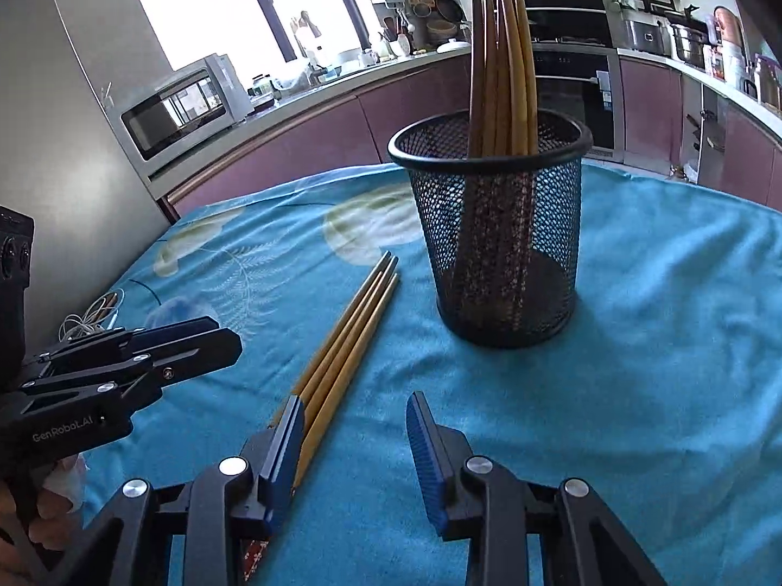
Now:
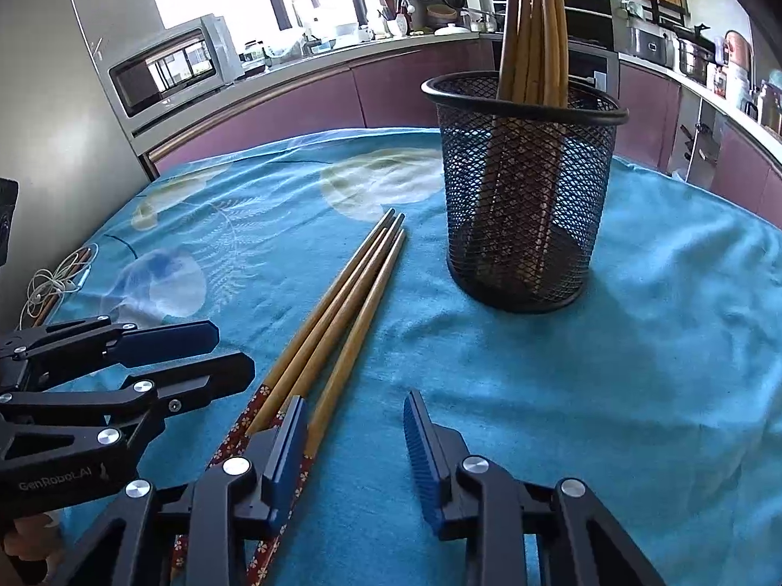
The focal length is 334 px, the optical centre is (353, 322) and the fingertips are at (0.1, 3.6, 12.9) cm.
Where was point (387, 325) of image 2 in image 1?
[378, 368]
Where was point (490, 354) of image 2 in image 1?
[473, 392]
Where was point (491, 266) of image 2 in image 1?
[473, 308]
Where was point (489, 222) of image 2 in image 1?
[469, 267]
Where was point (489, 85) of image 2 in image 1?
[461, 126]
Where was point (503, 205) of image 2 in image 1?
[480, 250]
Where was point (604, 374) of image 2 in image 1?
[586, 405]
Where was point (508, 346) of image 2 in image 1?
[490, 384]
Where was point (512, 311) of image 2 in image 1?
[497, 348]
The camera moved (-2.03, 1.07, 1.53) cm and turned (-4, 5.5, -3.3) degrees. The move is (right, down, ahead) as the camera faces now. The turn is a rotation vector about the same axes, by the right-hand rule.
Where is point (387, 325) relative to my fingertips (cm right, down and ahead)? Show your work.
Match in image 1: (378, 368)
Lens distortion: small
Corrected for the turn = (378, 368) rotated by (4, -5.5, 3.3) degrees = (344, 345)
Parallax in x = 344 − 387 = -43 px
Pixels from centre = 344 − 353 = -9 px
Depth = (focal length × move right − pixels from centre × move ahead) ÷ parallax = (334 × (-2.03) − (-9) × 1.53) ÷ (-43) = (-678.02 − (-13.77)) ÷ (-43) = -664.25 ÷ (-43) = 15.4 cm
Right of the camera = (x − centre x) × depth ÷ focal length = (387 − 353) × 15.4 ÷ 334 = 1.6 cm
Down from the camera = (y − centre y) × depth ÷ focal length = (325 − 322) × 15.4 ÷ 334 = 0.1 cm
From the fingertips = (right, down, depth) − fingertips = (1.6, 0.1, 15.4) − (0.1, 3.6, 12.9) = (1.5, -3.5, 2.5) cm
If I closed now, would that point be between the fingertips? no
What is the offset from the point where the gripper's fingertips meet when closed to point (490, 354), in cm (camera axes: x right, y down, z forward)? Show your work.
Match in image 1: (473, 392)
Lens distortion: small
Corrected for the turn = (473, 392) rotated by (4, -5.5, 3.3) degrees = (433, 372)
Parallax in x = 433 − 490 = -57 px
Pixels from centre = 433 − 353 = 80 px
Depth = (focal length × move right − pixels from centre × move ahead) ÷ parallax = (334 × (-2.03) − 80 × 1.53) ÷ (-57) = (-678.02 − 122.4) ÷ (-57) = -800.42 ÷ (-57) = 14.0 cm
Right of the camera ≈ 6.1 cm
Down from the camera ≈ 1.4 cm
From the fingertips = (right, down, depth) − fingertips = (6.1, 1.4, 14.0) − (0.1, 3.6, 12.9) = (6.0, -2.2, 1.1) cm
If I closed now, would that point be between the fingertips? no
